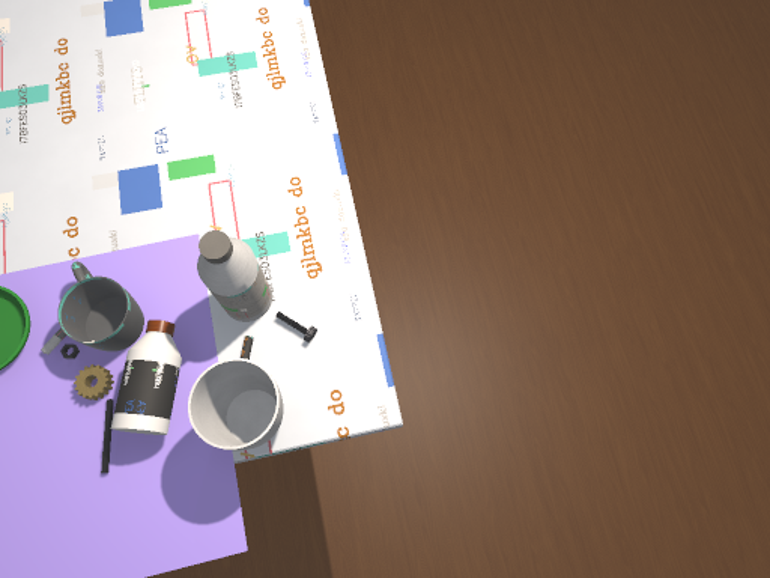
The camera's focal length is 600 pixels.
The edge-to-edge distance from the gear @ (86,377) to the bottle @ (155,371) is 2.3 cm.
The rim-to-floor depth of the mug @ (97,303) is 5.7 cm.
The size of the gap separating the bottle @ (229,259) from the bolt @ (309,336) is 1.5 cm.
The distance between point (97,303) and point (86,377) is 9.0 cm.
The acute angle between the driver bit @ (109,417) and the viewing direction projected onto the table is 8°.
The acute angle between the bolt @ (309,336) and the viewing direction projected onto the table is 62°.
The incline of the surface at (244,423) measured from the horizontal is 0°.
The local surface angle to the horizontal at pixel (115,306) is 1°.
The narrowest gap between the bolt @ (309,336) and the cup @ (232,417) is 6.8 cm.
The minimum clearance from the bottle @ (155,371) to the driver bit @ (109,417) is 1.9 cm.
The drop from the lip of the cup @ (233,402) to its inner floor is 10.2 cm.
